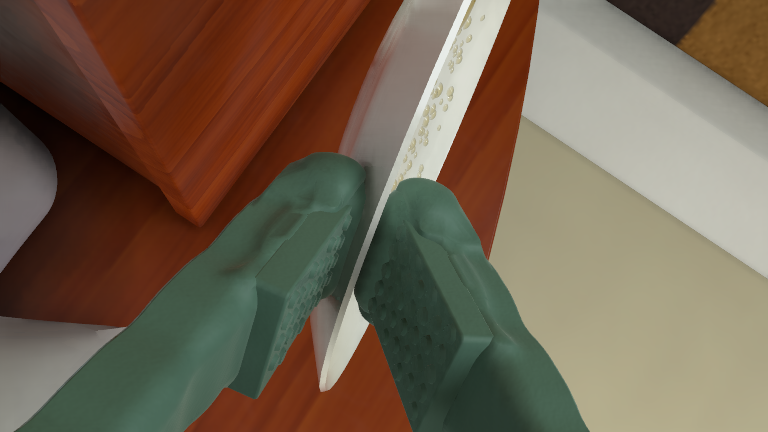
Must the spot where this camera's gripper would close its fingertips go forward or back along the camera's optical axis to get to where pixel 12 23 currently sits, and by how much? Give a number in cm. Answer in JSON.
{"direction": "forward", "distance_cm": 14.8}

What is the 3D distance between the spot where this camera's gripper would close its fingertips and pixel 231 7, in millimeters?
178

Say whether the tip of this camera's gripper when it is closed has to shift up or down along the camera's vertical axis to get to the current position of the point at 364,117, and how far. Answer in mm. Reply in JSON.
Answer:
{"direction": "up", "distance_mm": 21}

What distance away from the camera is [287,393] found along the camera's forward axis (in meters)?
0.458

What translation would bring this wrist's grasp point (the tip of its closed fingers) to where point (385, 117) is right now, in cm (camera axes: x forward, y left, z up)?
(-1.3, -0.5, 2.0)

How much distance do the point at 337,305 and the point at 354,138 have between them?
0.033m

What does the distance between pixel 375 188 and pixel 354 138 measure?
21 mm

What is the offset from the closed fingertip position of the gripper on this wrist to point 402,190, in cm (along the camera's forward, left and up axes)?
(-1.2, -0.8, 0.7)

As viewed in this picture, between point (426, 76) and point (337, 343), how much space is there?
10.5 centimetres

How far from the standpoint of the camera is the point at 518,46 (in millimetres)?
539

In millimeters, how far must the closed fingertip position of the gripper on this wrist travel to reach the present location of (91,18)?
111

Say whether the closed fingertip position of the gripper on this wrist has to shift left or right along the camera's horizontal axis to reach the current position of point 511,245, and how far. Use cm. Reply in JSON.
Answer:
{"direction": "right", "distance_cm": 12.2}

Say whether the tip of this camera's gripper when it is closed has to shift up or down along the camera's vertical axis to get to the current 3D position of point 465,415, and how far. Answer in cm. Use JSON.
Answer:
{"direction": "down", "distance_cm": 2.8}

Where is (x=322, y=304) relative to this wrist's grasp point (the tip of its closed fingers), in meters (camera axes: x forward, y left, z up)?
(0.006, 0.008, -0.016)

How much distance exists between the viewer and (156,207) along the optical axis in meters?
0.472

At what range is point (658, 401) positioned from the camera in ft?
2.048

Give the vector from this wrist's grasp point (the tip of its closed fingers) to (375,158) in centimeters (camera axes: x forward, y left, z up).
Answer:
(-1.4, -0.3, 1.2)

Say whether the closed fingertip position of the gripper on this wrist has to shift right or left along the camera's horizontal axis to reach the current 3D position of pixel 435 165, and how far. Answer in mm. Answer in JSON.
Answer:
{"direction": "right", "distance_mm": 24}

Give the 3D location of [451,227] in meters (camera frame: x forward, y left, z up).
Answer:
(0.121, -0.012, -0.002)

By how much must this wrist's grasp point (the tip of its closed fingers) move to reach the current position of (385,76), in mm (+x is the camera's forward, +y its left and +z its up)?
(-8, -5, 28)
